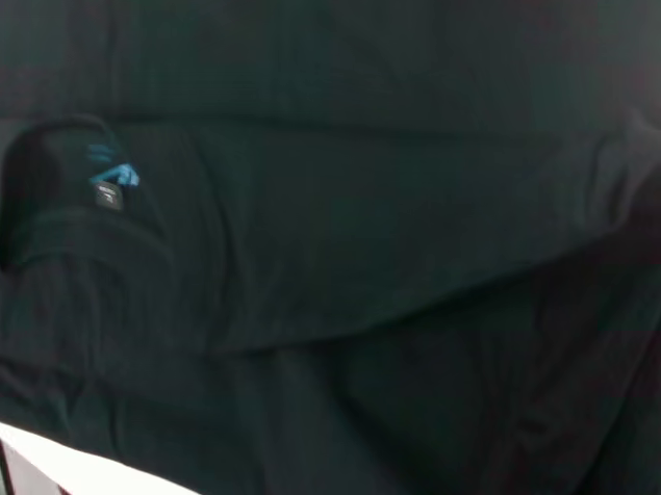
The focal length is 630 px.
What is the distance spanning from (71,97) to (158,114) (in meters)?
0.067

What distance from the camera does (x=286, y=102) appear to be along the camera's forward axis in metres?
0.304

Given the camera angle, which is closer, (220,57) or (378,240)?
(378,240)

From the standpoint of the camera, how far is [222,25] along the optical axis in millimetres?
308

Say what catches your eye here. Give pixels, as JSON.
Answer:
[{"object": "neck label", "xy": [107, 174]}]

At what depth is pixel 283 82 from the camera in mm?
303

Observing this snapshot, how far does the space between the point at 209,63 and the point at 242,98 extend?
24 mm

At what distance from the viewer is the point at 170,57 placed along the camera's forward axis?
32.7 cm

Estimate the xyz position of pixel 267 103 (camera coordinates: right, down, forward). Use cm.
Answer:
(-3.1, -7.0, 30.8)

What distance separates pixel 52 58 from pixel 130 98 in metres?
0.074

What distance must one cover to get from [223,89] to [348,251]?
4.27 inches

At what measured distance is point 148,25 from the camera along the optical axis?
331 mm

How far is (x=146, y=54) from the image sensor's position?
33.4 centimetres

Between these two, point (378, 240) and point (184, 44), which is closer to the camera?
point (378, 240)

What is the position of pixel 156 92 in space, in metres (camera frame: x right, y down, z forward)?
(-0.091, -0.081, 0.333)

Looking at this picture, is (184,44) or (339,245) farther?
(184,44)

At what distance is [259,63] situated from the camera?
0.305 m

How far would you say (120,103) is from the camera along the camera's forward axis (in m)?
0.345
